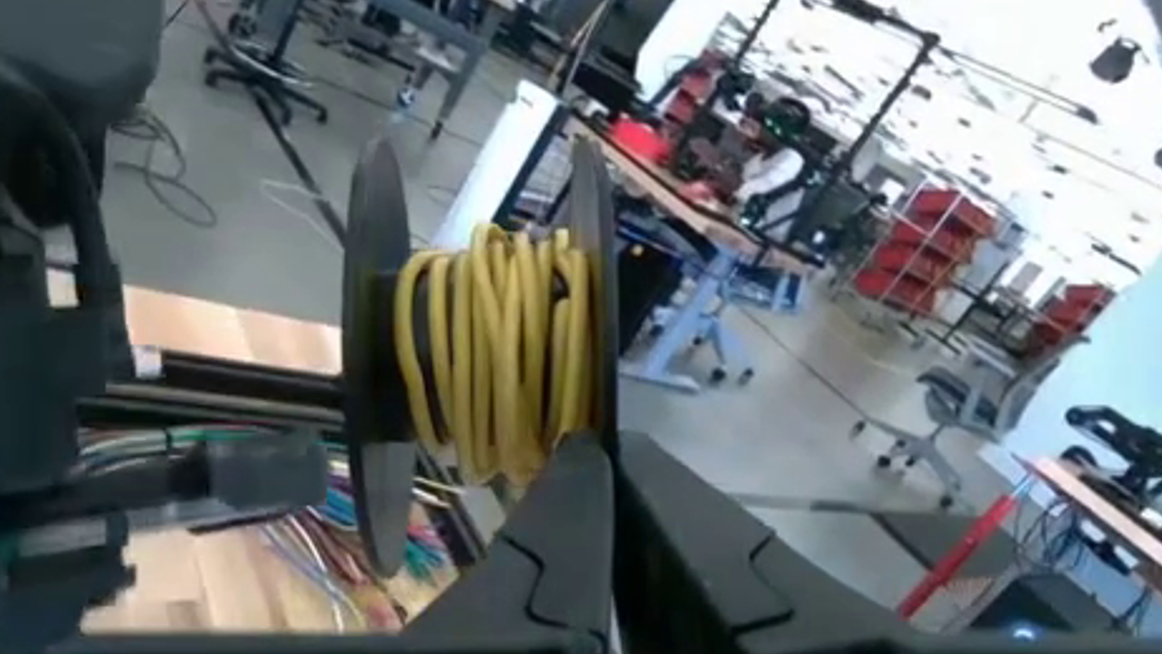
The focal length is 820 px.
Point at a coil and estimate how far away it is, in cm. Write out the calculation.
Pixel: (496, 355)
Opposite edges: (495, 225), (495, 476)
Span in the image = 476 - 225 = 251 px
True span ≈ 3.9 cm
Depth = focal length × true span / span in the image = 820 × 3.9 / 251 = 12.7 cm
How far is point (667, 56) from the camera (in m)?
3.879
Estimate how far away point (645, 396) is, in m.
3.376
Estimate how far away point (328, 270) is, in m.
2.887
